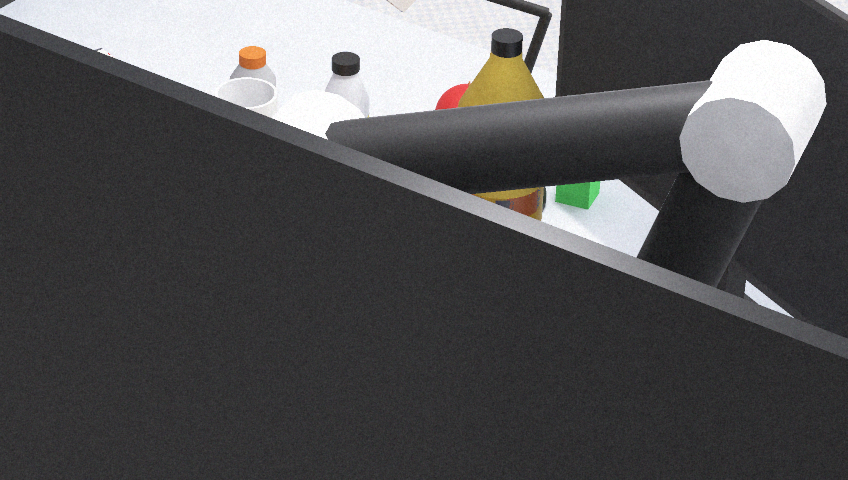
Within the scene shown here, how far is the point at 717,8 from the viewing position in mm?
2200

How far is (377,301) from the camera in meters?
1.708

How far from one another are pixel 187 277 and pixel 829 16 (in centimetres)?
62.7

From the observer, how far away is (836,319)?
2.175 metres

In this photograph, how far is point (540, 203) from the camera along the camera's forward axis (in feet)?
7.703

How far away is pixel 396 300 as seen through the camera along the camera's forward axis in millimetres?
1696

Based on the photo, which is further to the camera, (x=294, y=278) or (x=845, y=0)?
(x=845, y=0)

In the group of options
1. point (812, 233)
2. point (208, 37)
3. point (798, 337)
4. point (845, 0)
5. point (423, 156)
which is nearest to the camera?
point (798, 337)

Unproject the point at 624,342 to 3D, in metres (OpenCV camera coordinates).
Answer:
(0.134, 0.068, 1.589)

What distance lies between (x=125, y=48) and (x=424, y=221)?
1.284m

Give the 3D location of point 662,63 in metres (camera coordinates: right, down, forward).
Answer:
(0.231, -0.171, 2.302)

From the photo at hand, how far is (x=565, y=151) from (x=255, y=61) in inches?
33.23

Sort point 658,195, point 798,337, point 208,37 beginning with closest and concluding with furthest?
point 798,337 < point 658,195 < point 208,37

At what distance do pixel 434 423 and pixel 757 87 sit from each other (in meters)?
0.358

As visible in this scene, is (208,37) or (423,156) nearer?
(423,156)

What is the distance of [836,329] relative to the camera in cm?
217.9

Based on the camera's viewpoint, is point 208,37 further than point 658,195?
Yes

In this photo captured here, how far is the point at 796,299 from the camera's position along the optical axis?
7.283ft

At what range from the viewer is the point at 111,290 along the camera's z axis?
187.6cm

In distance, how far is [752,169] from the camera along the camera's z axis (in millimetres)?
1818

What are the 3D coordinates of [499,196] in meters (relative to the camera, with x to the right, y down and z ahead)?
(0.073, -0.042, 2.311)

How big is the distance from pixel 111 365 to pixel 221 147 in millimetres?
276

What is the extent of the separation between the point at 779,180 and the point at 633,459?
11.62 inches
